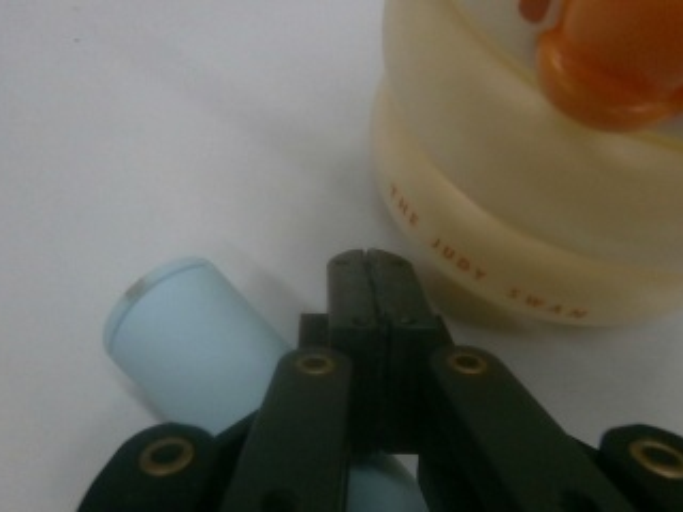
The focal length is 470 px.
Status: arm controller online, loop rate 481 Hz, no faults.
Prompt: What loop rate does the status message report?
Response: 481 Hz

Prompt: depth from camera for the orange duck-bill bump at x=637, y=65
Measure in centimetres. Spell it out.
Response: five centimetres

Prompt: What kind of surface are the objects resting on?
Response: A plain white surface

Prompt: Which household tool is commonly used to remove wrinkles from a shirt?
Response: An iron

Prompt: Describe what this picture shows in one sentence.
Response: A black gripper with its jaws closed is held above a white surface, near a light blue cylindrical object and a cream-coloured round item with orange lettering and a glossy orange part.

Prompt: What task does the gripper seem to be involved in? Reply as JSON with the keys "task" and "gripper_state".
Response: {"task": "possibly reaching toward objects on a table", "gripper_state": "closed"}

